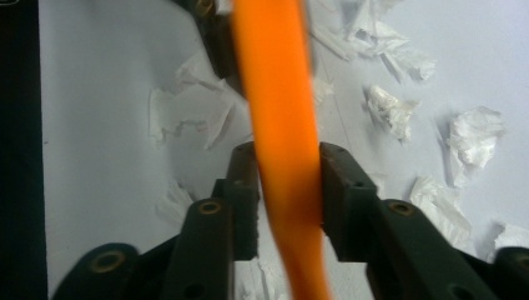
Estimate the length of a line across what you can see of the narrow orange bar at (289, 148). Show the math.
Physical span ≈ 2.1 cm
Endpoints: (256, 153), (318, 144)
Span in pixels = √((318 - 256)² + (153 - 144)²) = 63 px
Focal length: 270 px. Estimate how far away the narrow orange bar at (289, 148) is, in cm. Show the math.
Depth = focal length × physical span / span in pixels = 270 × 2.1 / 63 = 9.0 cm
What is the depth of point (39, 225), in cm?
15.5
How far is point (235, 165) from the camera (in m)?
0.089
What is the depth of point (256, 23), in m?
0.081
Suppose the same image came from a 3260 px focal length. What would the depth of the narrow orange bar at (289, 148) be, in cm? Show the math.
Depth = focal length × physical span / span in pixels = 3260 × 2.1 / 63 = 108.7 cm
